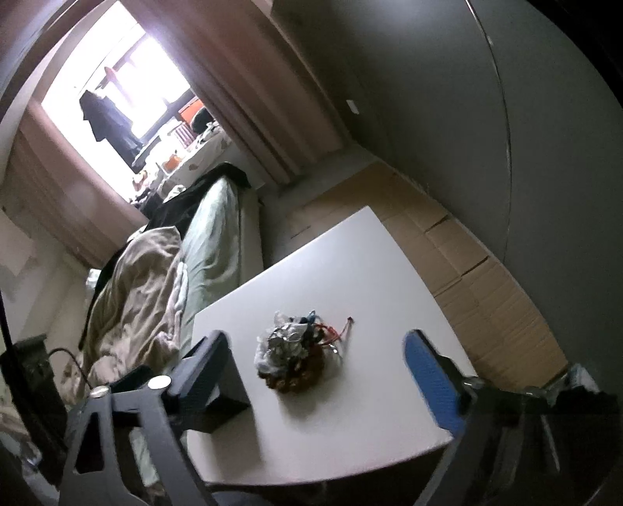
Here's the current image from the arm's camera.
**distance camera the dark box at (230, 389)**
Somewhere near 0.279 m.

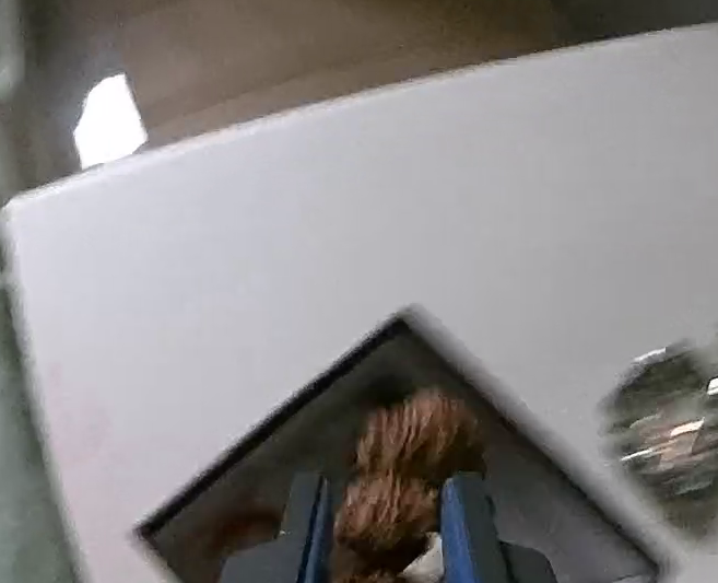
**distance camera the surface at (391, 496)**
Somewhere near 0.111 m.

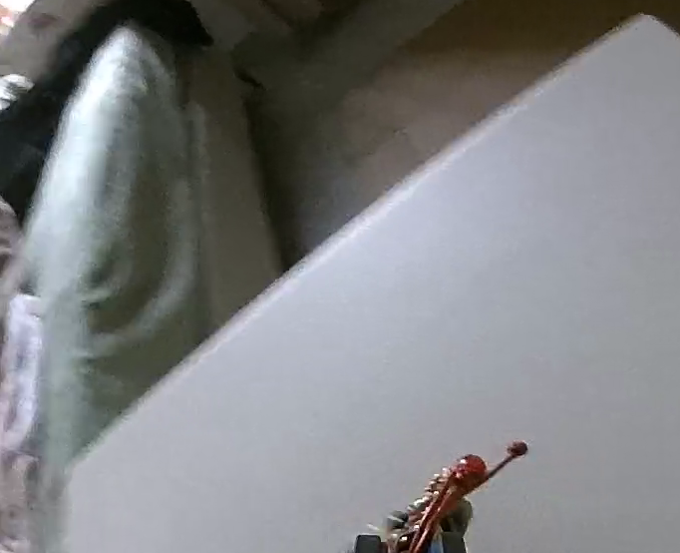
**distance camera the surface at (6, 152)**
Somewhere near 0.987 m.

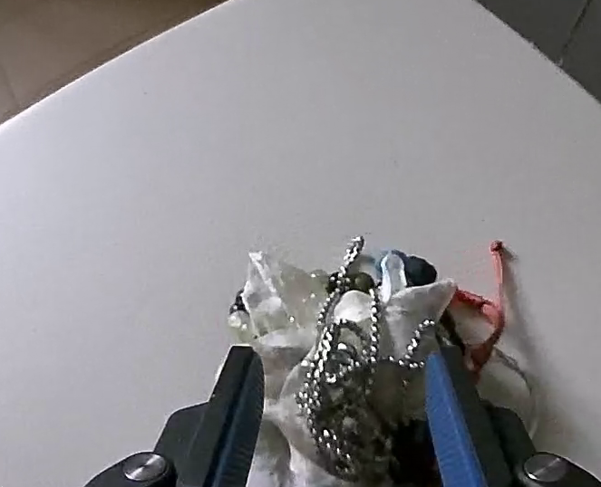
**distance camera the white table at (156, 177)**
Somewhere near 0.219 m.

